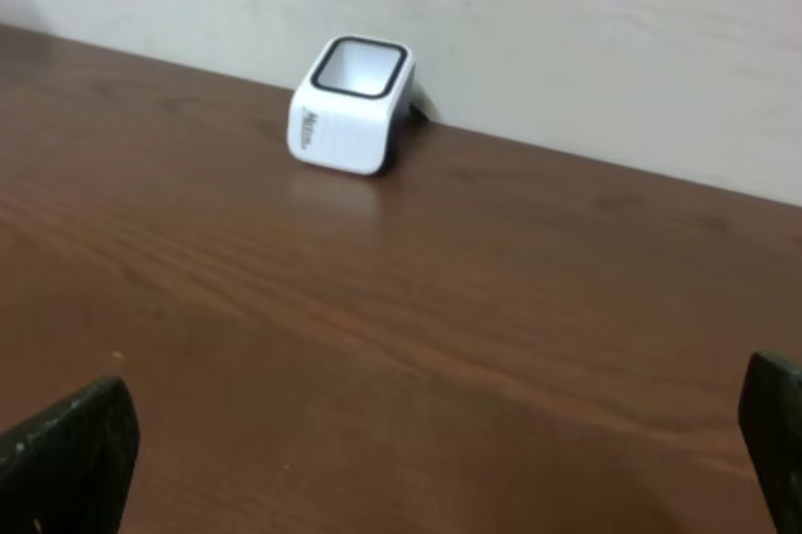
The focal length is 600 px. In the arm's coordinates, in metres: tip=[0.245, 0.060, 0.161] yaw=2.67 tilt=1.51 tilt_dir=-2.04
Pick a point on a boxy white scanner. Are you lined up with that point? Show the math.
Boxy white scanner: pixel (350, 100)
Where the gripper would land if it went straight down: below the image
Error right in the image ≈ -0.056 m
Error up in the image ≈ 0.405 m
Image right, in the arm's axes = (cos(yaw), sin(yaw)) = (cos(2.67), sin(2.67)) = (-0.891, 0.454)
Image up, in the arm's axes = (-sin(yaw), cos(yaw)) = (-0.454, -0.891)
Move = error right · image right + error up · image up = -0.056 · (-0.891, 0.454) + 0.405 · (-0.454, -0.891) = (-0.134, -0.386) m
Goal = tip + move = (0.245, 0.060) + (-0.134, -0.386) = (0.111, -0.326) m
Length of the move = √((-0.134)² + (-0.386)²) = 0.409 m
Lined up (within 0.02 m)? 0.409 ≥ 0.02, so no
